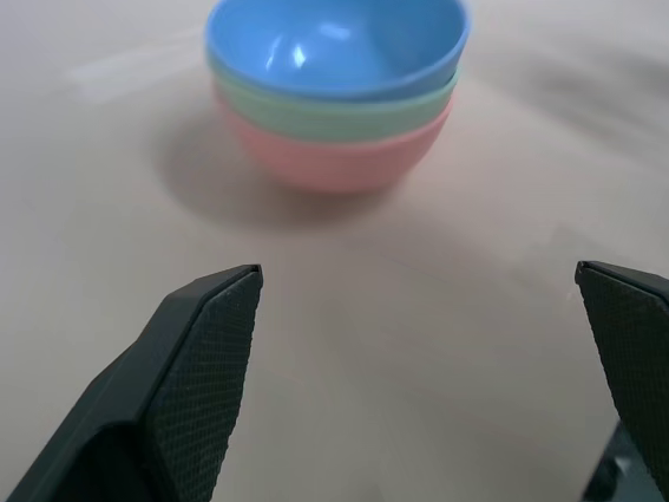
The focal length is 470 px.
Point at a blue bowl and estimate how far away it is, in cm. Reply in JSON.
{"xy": [334, 30], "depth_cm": 29.3}
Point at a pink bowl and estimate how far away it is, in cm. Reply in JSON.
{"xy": [313, 165], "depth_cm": 22.9}
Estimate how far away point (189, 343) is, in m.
0.07
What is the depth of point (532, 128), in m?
0.32
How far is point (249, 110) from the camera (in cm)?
21.6
